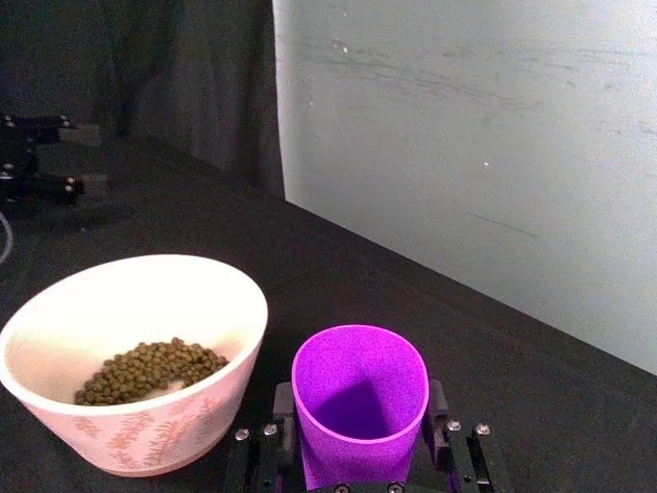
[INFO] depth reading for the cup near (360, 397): 17 cm
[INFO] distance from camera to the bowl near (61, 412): 17 cm
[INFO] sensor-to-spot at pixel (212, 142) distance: 90 cm
